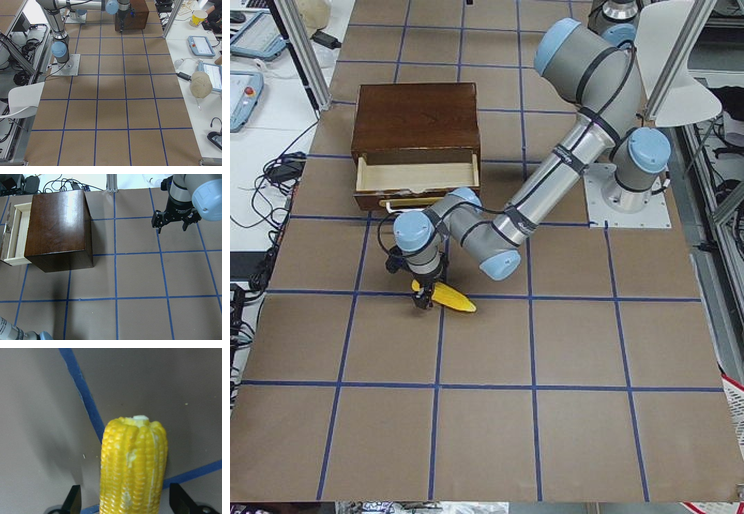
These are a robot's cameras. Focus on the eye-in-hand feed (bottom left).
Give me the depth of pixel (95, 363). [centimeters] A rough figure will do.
Estimated at 14 centimeters.
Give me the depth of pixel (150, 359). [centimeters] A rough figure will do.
Estimated at 14 centimeters.
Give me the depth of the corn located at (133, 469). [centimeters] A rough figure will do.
Estimated at 11 centimeters.
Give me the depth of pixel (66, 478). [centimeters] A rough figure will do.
Estimated at 16 centimeters.
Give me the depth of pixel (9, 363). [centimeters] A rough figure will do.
Estimated at 14 centimeters.
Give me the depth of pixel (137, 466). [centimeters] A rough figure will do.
Estimated at 11 centimeters.
